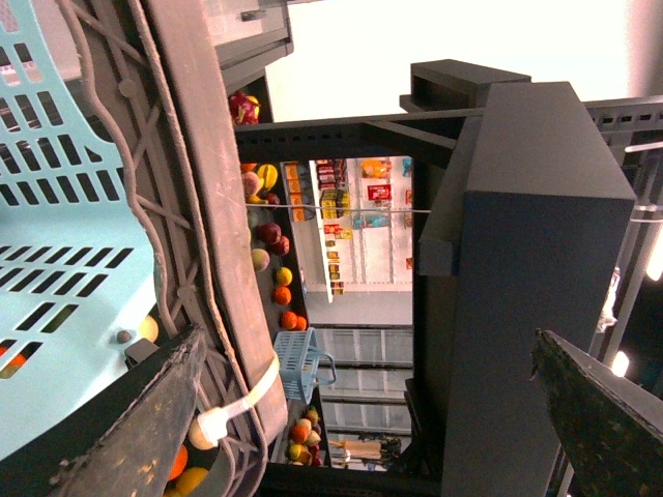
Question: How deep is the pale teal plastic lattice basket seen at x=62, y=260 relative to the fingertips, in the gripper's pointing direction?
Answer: 17.0 centimeters.

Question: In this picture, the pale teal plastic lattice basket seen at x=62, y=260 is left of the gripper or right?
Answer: Left.

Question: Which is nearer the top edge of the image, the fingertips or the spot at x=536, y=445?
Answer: The fingertips.

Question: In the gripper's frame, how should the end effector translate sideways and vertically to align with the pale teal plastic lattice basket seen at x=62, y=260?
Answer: 19.7 centimeters to the left / 7.9 centimeters down.

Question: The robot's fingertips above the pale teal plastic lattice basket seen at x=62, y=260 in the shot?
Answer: No.

